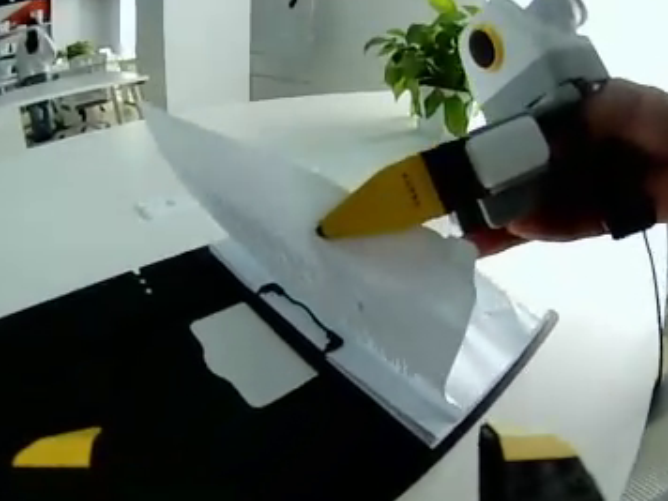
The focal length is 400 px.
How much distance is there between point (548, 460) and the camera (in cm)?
8.0

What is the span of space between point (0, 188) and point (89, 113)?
3726 mm

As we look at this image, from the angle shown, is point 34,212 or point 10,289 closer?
point 10,289

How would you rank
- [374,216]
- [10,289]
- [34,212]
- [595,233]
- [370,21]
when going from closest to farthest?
[374,216] < [595,233] < [10,289] < [34,212] < [370,21]

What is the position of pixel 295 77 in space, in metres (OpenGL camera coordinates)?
(-0.317, 1.537, -3.276)

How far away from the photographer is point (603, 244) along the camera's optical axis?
1.708ft

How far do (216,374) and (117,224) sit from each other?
294mm

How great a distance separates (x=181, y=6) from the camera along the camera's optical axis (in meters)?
2.227

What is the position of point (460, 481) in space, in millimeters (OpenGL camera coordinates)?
(85, -146, -213)

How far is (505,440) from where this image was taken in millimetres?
93

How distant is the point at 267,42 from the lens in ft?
10.760

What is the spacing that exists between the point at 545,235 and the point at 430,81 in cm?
76.1

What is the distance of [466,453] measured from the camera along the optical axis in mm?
232

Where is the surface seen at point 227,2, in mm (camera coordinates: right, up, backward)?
(-743, 1854, -2454)

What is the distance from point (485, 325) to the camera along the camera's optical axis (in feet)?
1.071

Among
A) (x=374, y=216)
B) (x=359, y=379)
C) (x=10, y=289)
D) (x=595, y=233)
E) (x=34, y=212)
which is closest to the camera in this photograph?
(x=374, y=216)

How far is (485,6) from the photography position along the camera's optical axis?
172mm

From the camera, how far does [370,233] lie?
0.159 metres

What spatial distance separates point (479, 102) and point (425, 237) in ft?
0.356

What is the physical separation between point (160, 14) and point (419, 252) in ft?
9.442

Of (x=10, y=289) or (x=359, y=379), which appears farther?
(x=10, y=289)

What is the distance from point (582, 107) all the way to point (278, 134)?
760 mm
